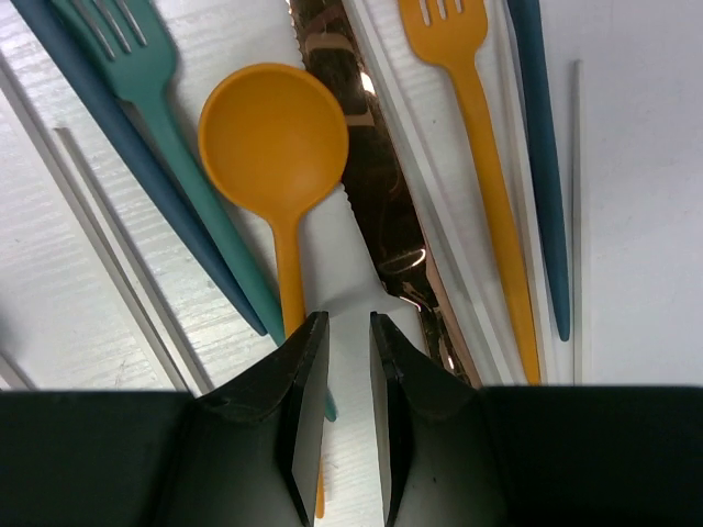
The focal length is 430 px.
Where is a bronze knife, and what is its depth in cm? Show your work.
Position in the image: (371, 180)
Edge pixels: (351, 203), (404, 183)
Size in the image = sqrt((404 - 351)**2 + (203 - 183)**2) = 57 px
Physical size ~ 1.8 cm
Depth = focal length * physical size / size in the image = 430 * 1.8 / 57 = 13.6 cm
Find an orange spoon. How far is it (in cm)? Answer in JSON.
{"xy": [271, 136], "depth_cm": 12.1}
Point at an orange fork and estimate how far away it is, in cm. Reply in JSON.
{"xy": [447, 35], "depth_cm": 12.0}
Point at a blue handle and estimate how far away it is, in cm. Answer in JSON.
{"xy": [174, 209], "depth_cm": 13.1}
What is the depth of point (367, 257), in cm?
14.8
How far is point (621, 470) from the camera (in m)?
0.03
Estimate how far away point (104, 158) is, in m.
0.13
